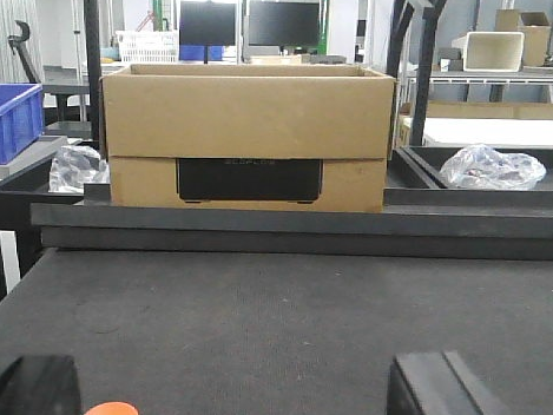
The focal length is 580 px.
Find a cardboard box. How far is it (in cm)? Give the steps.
Location: (294, 137)
Endpoints: (105, 134), (389, 139)
Size in pixels = √((389 - 105)² + (139 - 134)²) = 284 px
Real size ≈ 45.6 cm
Depth = focal length × real size / size in pixels = 580 × 45.6 / 284 = 93.1 cm
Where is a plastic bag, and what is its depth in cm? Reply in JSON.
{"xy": [478, 166], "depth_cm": 170.2}
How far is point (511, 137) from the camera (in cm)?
220.8
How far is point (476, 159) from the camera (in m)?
1.725
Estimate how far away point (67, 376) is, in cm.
10.3
